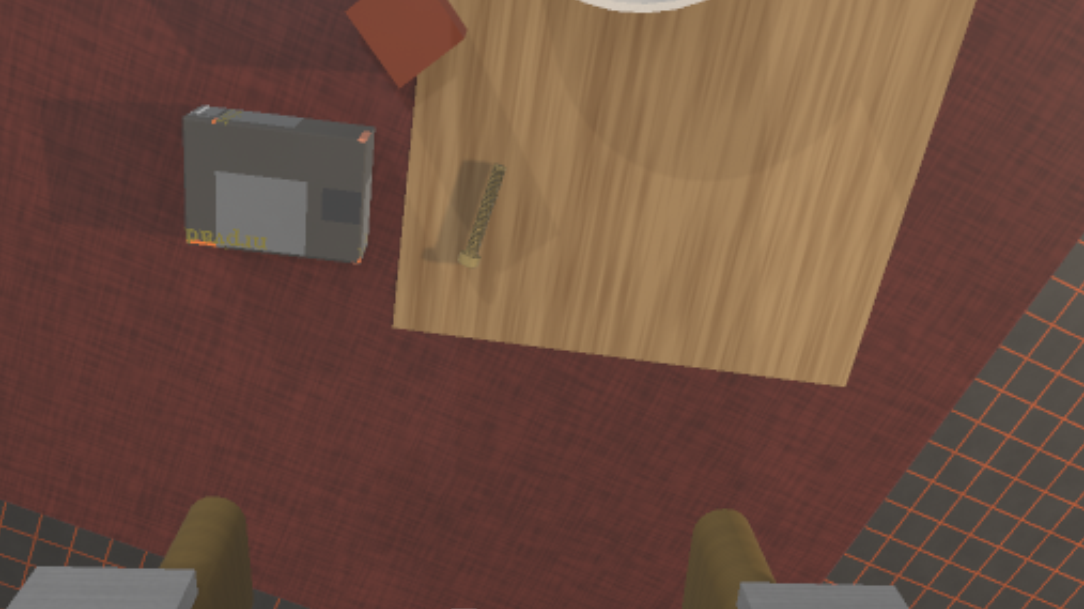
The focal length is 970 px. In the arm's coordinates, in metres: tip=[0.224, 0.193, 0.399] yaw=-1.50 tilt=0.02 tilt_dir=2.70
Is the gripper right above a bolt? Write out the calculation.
Bolt: at (484, 216)
Where the gripper would land: (487, 140)
Offset right in the image ≈ 0.000 m
Offset up in the image ≈ -0.030 m
Image right, in the arm's axes = (cos(yaw), sin(yaw)) = (cos(-1.50), sin(-1.50)) = (0.071, -0.997)
Image up, in the arm's axes = (-sin(yaw), cos(yaw)) = (0.997, 0.071)
Move = offset right × image right + offset up × image up = 0.000 × (0.071, -0.997) + (-0.030) × (0.997, 0.071) = (-0.030, -0.002) m
Goal = tip + move = (0.224, 0.193) + (-0.030, -0.002) = (0.194, 0.191) m
Length of the move = √((-0.030)² + (-0.002)²) = 0.030 m
Lined up (within 0.02 m)? 0.030 ≥ 0.02, so no
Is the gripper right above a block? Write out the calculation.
Block: at (407, 22)
Where the gripper would land: (487, 140)
Offset right in the image ≈ -0.030 m
Offset up in the image ≈ 0.047 m
Image right, in the arm's axes = (cos(yaw), sin(yaw)) = (cos(-1.50), sin(-1.50)) = (0.071, -0.997)
Image up, in the arm's axes = (-sin(yaw), cos(yaw)) = (0.997, 0.071)
Move = offset right × image right + offset up × image up = -0.030 × (0.071, -0.997) + 0.047 × (0.997, 0.071) = (0.045, 0.033) m
Goal = tip + move = (0.224, 0.193) + (0.045, 0.033) = (0.269, 0.226) m
Length of the move = √(0.045² + 0.033²) = 0.056 m
Lined up (within 0.02 m)? 0.056 ≥ 0.02, so no
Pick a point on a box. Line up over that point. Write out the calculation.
Box: at (276, 184)
Where the gripper would land: (487, 140)
Offset right in the image ≈ -0.082 m
Offset up in the image ≈ -0.014 m
Image right, in the arm's axes = (cos(yaw), sin(yaw)) = (cos(-1.50), sin(-1.50)) = (0.071, -0.997)
Image up, in the arm's axes = (-sin(yaw), cos(yaw)) = (0.997, 0.071)
Move = offset right × image right + offset up × image up = -0.082 × (0.071, -0.997) + (-0.014) × (0.997, 0.071) = (-0.020, 0.081) m
Goal = tip + move = (0.224, 0.193) + (-0.020, 0.081) = (0.204, 0.274) m
Length of the move = √((-0.020)² + 0.081²) = 0.083 m
Already lined up (within 0.02 m)? 0.083 ≥ 0.02, so no
